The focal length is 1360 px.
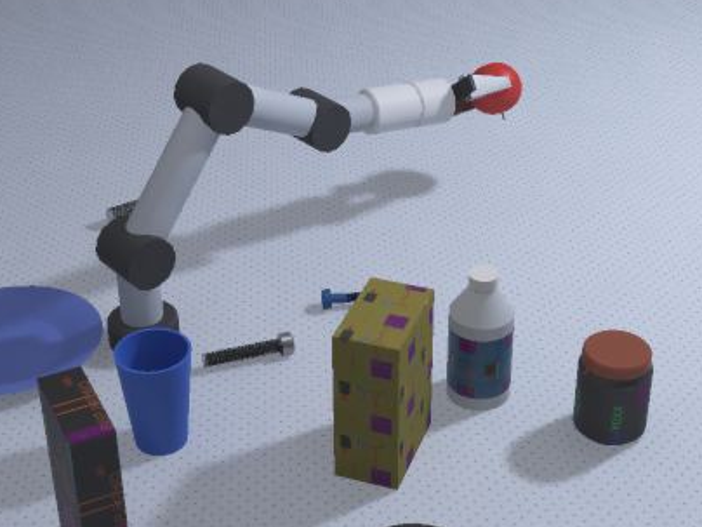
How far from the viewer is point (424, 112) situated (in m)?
1.622

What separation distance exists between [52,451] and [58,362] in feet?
1.112

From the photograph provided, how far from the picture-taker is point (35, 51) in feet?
7.084

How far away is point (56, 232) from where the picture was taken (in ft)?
5.535

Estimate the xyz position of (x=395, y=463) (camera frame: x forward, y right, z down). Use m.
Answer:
(1.266, 0.041, 0.185)

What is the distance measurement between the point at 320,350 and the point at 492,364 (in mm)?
211

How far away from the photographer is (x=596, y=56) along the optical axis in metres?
2.127

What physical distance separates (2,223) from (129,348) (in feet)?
1.535

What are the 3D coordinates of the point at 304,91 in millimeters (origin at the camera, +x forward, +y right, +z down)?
(1571, -53, -199)

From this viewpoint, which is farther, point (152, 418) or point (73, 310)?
point (73, 310)

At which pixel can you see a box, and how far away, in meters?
(383, 381), 1.220 meters

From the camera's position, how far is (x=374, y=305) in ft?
4.118

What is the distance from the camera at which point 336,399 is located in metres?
1.251

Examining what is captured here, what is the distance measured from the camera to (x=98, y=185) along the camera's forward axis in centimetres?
178.7

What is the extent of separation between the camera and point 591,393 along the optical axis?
130.6 centimetres

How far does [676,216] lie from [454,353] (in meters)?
0.485
